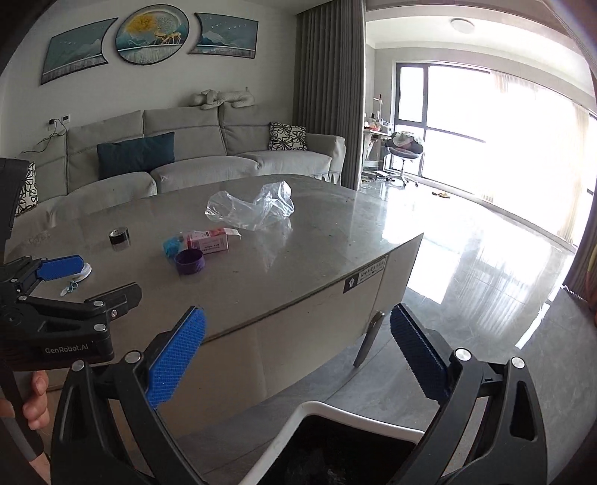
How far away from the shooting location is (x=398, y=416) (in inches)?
17.39

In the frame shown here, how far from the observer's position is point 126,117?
4.188ft

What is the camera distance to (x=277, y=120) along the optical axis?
2240 millimetres

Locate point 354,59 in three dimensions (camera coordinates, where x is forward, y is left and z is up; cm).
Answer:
(168.7, -56.4, 187.5)

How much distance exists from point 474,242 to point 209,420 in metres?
2.01

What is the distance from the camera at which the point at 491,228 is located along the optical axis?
1789 mm

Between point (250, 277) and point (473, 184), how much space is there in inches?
151.57

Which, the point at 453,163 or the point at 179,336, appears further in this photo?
the point at 453,163

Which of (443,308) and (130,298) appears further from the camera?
(443,308)

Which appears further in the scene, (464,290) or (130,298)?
(464,290)

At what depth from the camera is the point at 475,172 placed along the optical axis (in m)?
2.64

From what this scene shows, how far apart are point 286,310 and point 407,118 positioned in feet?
13.75

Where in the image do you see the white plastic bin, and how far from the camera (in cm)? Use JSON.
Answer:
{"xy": [316, 410], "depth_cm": 25.0}

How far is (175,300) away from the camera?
0.835ft

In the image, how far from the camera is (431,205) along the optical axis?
89.02 inches

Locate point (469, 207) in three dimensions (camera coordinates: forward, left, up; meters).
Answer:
(2.424, -2.317, 0.515)

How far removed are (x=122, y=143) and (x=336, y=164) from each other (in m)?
1.87

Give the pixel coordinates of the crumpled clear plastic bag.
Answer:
(254, 208)

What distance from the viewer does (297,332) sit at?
1.043 ft
